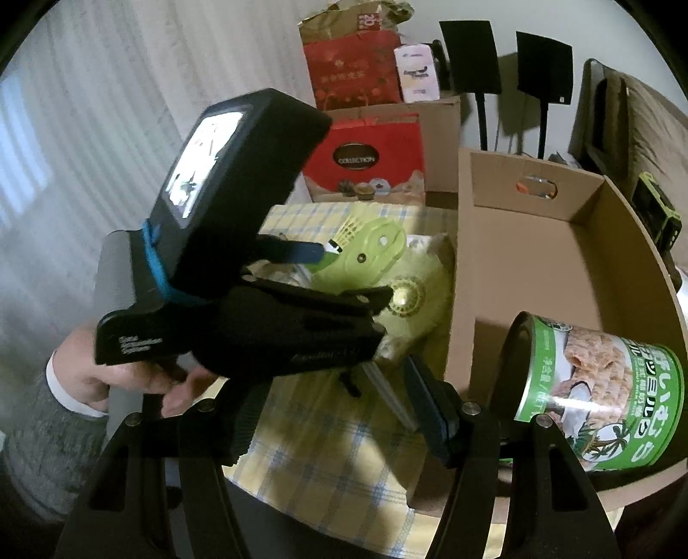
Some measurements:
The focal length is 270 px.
- point (252, 454) compared to point (441, 182), nearer: Point (252, 454)
- point (213, 324) distance from point (385, 93): 68.6 cm
- depth at point (385, 93): 52.9 cm
- range offset point (519, 107) behind point (150, 130): 34.3 cm
